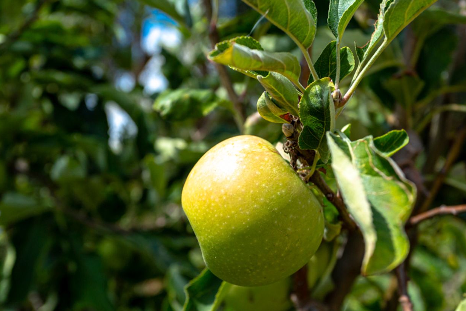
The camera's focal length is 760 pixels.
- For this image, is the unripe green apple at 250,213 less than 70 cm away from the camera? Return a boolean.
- True
